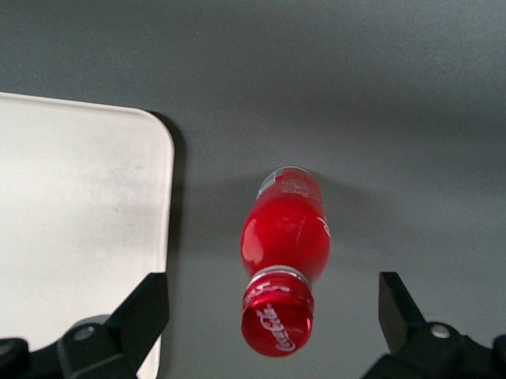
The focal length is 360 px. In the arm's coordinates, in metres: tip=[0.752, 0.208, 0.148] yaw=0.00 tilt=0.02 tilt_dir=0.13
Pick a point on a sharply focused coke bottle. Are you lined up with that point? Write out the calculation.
Sharply focused coke bottle: at (286, 240)
Where the gripper would land: (269, 279)
Gap right in the picture ≈ 0.008 m
Gap up in the picture ≈ 0.011 m
Picture right, in the arm's axes = (cos(yaw), sin(yaw)) = (cos(0.00), sin(0.00)) = (1.000, 0.000)
Picture up, in the arm's axes = (-sin(yaw), cos(yaw)) = (0.000, 1.000)
Move = gap right · picture right + gap up · picture up = 0.008 · (1.000, 0.000) + 0.011 · (0.000, 1.000) = (0.008, 0.011) m
Goal = tip + move = (0.752, 0.208) + (0.008, 0.011) = (0.760, 0.219) m
Length of the move = √(0.008² + 0.011²) = 0.014 m
Lined up (within 0.02 m)? 0.014 < 0.02, so yes
